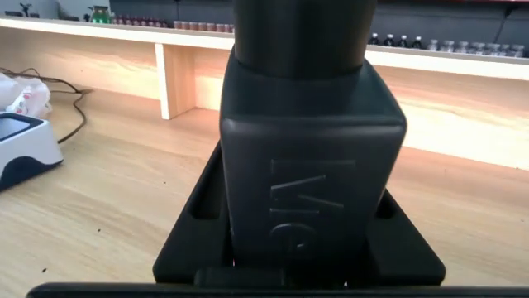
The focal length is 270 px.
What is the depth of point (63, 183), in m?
0.36
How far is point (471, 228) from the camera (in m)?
0.34
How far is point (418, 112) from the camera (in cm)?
49.2
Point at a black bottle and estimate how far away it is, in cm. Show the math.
Position in the image: (312, 120)
Endpoints: (221, 134), (404, 134)
Apparent size = 404 - 221 = 183 px
Physical size ≈ 3.7 cm
Distance = focal length * physical size / apparent size = 270 * 3.7 / 183 = 5.5 cm
